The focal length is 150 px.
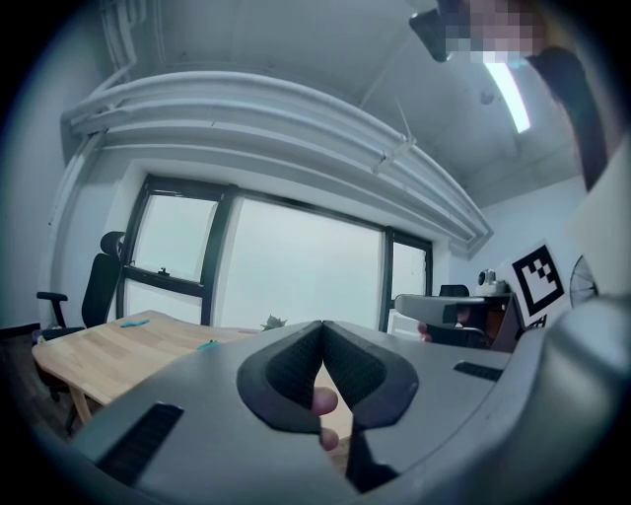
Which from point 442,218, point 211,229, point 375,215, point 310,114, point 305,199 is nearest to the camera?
point 310,114

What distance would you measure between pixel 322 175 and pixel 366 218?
674 millimetres

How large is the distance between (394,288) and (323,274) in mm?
911

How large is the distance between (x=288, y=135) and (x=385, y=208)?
1047 mm

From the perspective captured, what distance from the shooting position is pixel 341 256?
4.804ft

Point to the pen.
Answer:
(131, 324)

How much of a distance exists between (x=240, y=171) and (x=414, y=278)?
7.385ft

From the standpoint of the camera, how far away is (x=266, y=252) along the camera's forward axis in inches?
48.49

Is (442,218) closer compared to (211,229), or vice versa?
(211,229)

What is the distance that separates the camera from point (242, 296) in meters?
1.11

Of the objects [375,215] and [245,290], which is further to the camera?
[375,215]

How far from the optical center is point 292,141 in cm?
91.9

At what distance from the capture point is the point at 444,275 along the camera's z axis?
5.476 feet

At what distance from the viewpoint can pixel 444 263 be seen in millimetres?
1701

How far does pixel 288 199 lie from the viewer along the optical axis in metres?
1.30

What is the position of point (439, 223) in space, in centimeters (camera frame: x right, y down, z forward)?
(163.1, -37.0, 167.4)

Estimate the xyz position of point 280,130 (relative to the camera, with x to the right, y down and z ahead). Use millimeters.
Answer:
(-243, -770, 786)

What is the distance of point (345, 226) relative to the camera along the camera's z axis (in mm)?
1534
